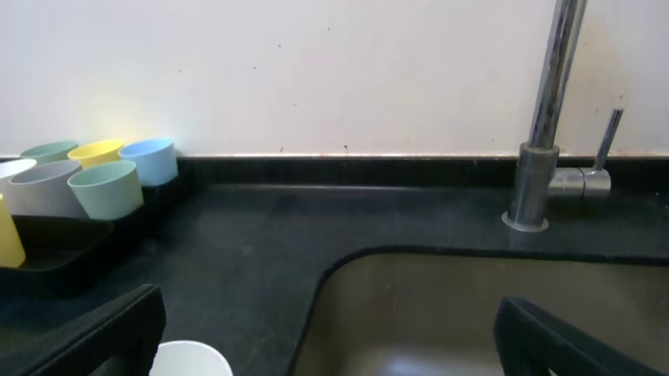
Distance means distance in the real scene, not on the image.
Based on this photo, what's the distance between pixel (204, 220) and pixel (419, 164)?
30.6 centimeters
depth from camera for pixel (421, 123)
48.4 centimeters
Depth check: which is nearer the camera, pixel (617, 39) or pixel (100, 39)?
Pixel (617, 39)
Tell me the distance from the viewpoint to pixel (419, 164).
48.4 centimeters
Can you tell me whether pixel (238, 253) or pixel (178, 133) is closer to the camera?
Pixel (238, 253)
What's the range from the camera to pixel (204, 220)?
45.8 centimeters
Measure pixel (100, 39) to pixel (178, 133), straight line.
17.4 centimeters
